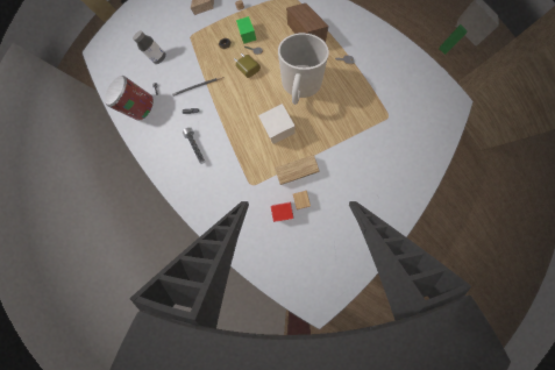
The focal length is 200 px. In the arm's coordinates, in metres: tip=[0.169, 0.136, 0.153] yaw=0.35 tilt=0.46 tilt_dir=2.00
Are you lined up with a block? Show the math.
Block: pixel (301, 199)
Where the gripper would land: (297, 196)
Error right in the picture ≈ 0.008 m
Error up in the picture ≈ -0.005 m
Picture right, in the arm's axes = (cos(yaw), sin(yaw)) = (cos(0.35), sin(0.35)) = (0.939, 0.343)
Picture up, in the arm's axes = (-sin(yaw), cos(yaw)) = (-0.343, 0.939)
Move = error right · picture right + error up · picture up = 0.008 · (0.939, 0.343) + (-0.005) · (-0.343, 0.939) = (0.009, -0.002) m
New position = tip + move = (0.169, 0.136) + (0.009, -0.002) = (0.178, 0.134) m
Length of the move = √(0.009² + (-0.002)²) = 0.009 m
Lined up (within 0.02 m)? 0.009 < 0.02, so yes
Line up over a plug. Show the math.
Plug: pixel (190, 111)
Where the gripper would land: (297, 196)
Error right in the picture ≈ -0.220 m
Error up in the picture ≈ 0.171 m
Picture right, in the arm's axes = (cos(yaw), sin(yaw)) = (cos(0.35), sin(0.35)) = (0.939, 0.343)
Picture up, in the arm's axes = (-sin(yaw), cos(yaw)) = (-0.343, 0.939)
Move = error right · picture right + error up · picture up = -0.220 · (0.939, 0.343) + 0.171 · (-0.343, 0.939) = (-0.265, 0.085) m
New position = tip + move = (0.169, 0.136) + (-0.265, 0.085) = (-0.096, 0.221) m
Length of the move = √((-0.265)² + 0.085²) = 0.278 m
Lined up before moving (within 0.02 m)? 0.278 ≥ 0.02, so no
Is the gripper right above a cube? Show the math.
Cube: pixel (277, 123)
Where the gripper would land: (297, 196)
Error right in the picture ≈ -0.032 m
Error up in the picture ≈ 0.118 m
Picture right, in the arm's axes = (cos(yaw), sin(yaw)) = (cos(0.35), sin(0.35)) = (0.939, 0.343)
Picture up, in the arm's axes = (-sin(yaw), cos(yaw)) = (-0.343, 0.939)
Move = error right · picture right + error up · picture up = -0.032 · (0.939, 0.343) + 0.118 · (-0.343, 0.939) = (-0.071, 0.100) m
New position = tip + move = (0.169, 0.136) + (-0.071, 0.100) = (0.098, 0.236) m
Length of the move = √((-0.071)² + 0.100²) = 0.123 m
Lined up (within 0.02 m)? 0.123 ≥ 0.02, so no
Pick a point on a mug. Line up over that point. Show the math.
Mug: pixel (301, 56)
Where the gripper would land: (297, 196)
Error right in the picture ≈ 0.011 m
Error up in the picture ≈ 0.267 m
Picture right, in the arm's axes = (cos(yaw), sin(yaw)) = (cos(0.35), sin(0.35)) = (0.939, 0.343)
Picture up, in the arm's axes = (-sin(yaw), cos(yaw)) = (-0.343, 0.939)
Move = error right · picture right + error up · picture up = 0.011 · (0.939, 0.343) + 0.267 · (-0.343, 0.939) = (-0.081, 0.254) m
New position = tip + move = (0.169, 0.136) + (-0.081, 0.254) = (0.088, 0.390) m
Length of the move = √((-0.081)² + 0.254²) = 0.267 m
Lined up before moving (within 0.02 m)? 0.267 ≥ 0.02, so no
